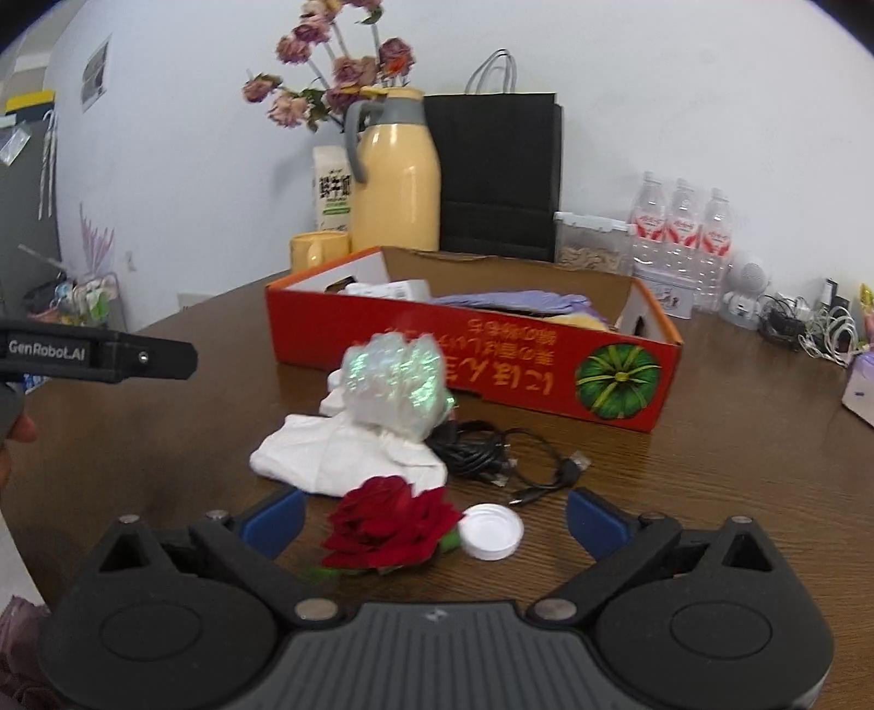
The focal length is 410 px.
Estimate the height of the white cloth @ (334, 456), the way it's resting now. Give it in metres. 0.017
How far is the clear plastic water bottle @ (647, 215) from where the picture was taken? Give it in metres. 0.579
